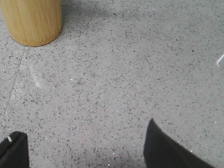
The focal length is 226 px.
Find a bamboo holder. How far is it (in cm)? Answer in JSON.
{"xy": [29, 8], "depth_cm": 26.2}
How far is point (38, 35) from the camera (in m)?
0.304
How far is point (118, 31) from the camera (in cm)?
34.0
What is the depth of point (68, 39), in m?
0.331
